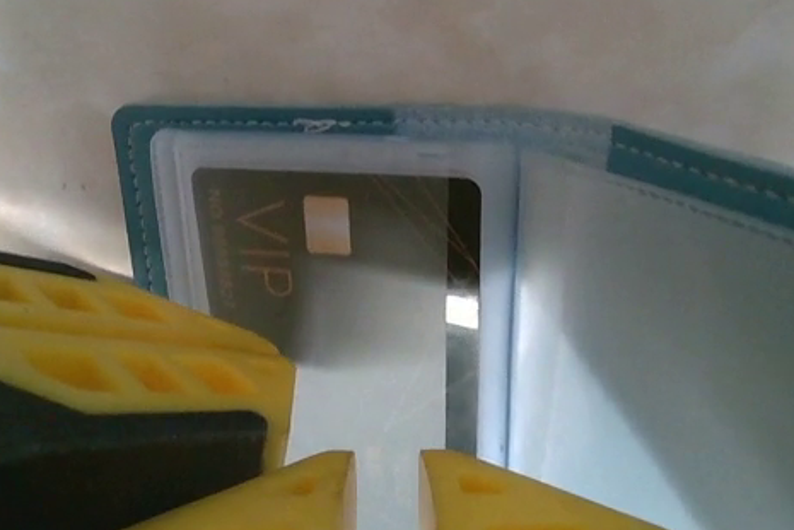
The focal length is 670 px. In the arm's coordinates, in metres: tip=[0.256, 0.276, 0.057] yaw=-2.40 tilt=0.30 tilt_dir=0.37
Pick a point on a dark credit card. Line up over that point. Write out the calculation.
Dark credit card: at (332, 272)
Going straight down, the gripper lands at: (440, 353)
Offset right in the image ≈ -0.021 m
Offset up in the image ≈ 0.014 m
Image right, in the arm's axes = (cos(yaw), sin(yaw)) = (cos(-2.40), sin(-2.40)) = (-0.737, -0.675)
Image up, in the arm's axes = (-sin(yaw), cos(yaw)) = (0.675, -0.737)
Move = offset right · image right + offset up · image up = -0.021 · (-0.737, -0.675) + 0.014 · (0.675, -0.737) = (0.025, 0.004) m
New position = tip + move = (0.256, 0.276) + (0.025, 0.004) = (0.281, 0.280) m
Distance to move = √(0.025² + 0.004²) = 0.025 m
Already lined up (within 0.02 m)? 0.025 ≥ 0.02, so no
